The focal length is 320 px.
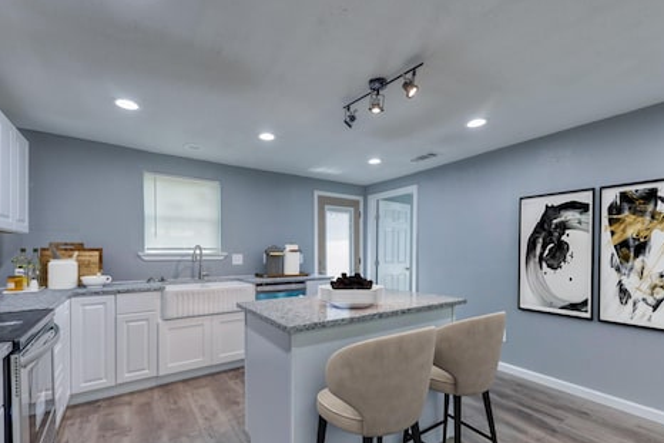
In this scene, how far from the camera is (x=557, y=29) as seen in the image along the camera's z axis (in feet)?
5.88

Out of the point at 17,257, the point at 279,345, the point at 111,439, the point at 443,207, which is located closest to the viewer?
the point at 279,345

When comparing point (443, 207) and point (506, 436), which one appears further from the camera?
point (443, 207)

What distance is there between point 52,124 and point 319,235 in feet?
10.9

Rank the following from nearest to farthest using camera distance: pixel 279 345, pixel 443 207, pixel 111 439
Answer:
pixel 279 345 < pixel 111 439 < pixel 443 207

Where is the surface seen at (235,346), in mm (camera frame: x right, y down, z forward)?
(-1044, 1359, 3288)

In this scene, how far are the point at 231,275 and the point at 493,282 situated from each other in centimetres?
312

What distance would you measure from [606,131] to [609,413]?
2.33 meters

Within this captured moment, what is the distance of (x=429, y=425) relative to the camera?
6.82ft

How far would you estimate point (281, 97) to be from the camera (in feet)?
8.08

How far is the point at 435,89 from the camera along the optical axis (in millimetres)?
2366

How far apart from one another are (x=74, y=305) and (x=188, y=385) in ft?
4.05

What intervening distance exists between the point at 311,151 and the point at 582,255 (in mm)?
2796

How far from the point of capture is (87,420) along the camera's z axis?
7.34 feet

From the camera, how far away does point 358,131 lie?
10.4 ft

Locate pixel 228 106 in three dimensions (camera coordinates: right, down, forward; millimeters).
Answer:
(-813, -872, 2567)

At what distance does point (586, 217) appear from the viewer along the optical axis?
2.95m

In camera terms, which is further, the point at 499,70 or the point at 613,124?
the point at 613,124

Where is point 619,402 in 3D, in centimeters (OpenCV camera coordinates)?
(235, 150, 261)

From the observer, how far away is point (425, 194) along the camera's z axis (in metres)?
4.50

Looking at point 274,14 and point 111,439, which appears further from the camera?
point 111,439

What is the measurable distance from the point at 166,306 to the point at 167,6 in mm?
2376

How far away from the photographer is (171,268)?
3.65 m
